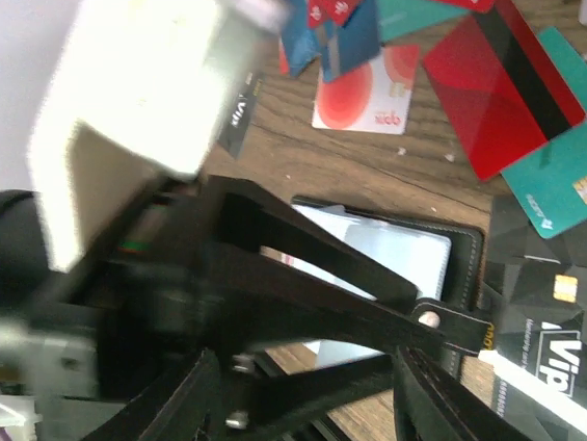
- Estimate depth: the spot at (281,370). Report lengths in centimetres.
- 33.9 cm
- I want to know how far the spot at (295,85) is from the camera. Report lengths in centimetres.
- 33.0 cm
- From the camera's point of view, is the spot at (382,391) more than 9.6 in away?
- no
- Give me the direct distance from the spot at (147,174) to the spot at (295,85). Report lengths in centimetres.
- 23.4 cm
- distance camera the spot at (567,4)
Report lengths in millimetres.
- 182 mm
